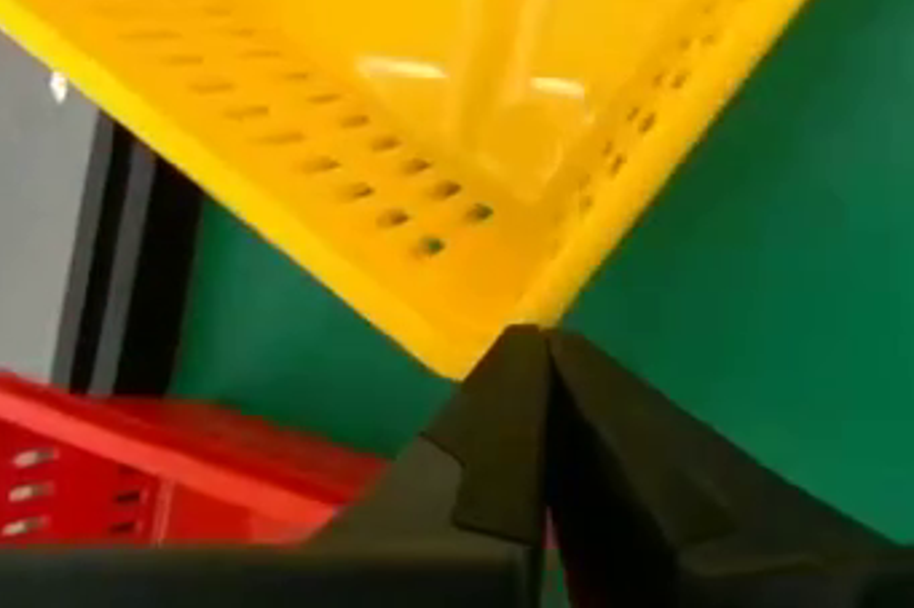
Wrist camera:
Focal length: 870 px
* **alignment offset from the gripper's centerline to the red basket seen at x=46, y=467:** 0.093 m left and 0.049 m down.
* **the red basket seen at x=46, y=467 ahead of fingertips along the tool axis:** 0.049 m.
